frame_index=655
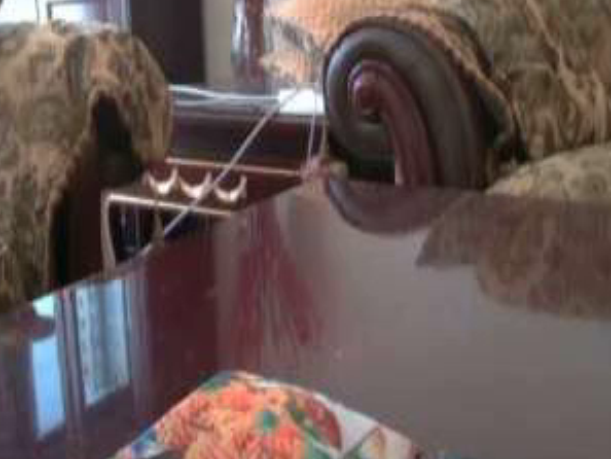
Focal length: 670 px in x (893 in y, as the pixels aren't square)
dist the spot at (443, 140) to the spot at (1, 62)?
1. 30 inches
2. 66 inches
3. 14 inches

1. 30 inches

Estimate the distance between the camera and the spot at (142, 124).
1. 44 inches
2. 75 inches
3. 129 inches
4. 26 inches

1. 44 inches

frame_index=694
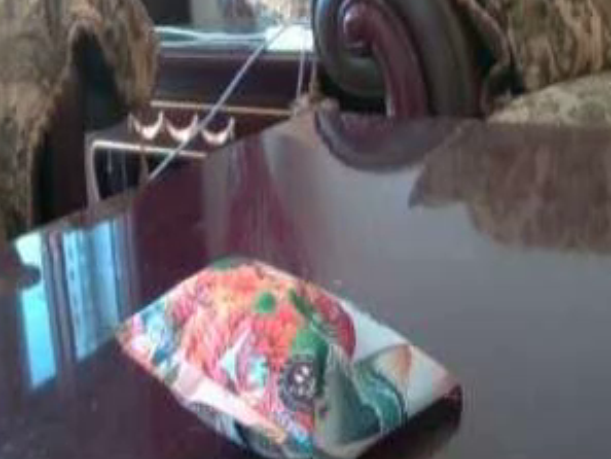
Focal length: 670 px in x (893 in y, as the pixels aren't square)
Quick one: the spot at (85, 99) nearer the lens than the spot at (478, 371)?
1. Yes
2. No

2. No

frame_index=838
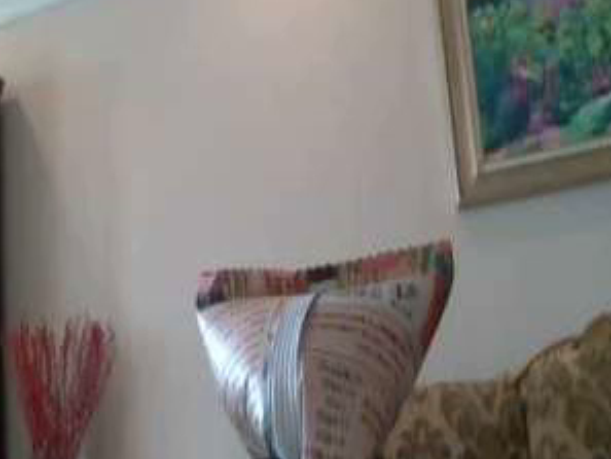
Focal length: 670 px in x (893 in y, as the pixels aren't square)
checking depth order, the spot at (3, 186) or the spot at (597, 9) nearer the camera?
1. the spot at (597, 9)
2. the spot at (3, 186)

1. the spot at (597, 9)

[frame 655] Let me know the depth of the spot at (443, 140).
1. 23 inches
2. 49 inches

2. 49 inches

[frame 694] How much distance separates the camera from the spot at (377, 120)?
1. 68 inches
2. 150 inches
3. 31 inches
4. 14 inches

3. 31 inches

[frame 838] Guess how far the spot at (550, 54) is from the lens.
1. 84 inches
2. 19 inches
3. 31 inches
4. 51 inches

1. 84 inches

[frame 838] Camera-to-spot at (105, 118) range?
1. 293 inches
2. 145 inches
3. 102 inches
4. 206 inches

3. 102 inches

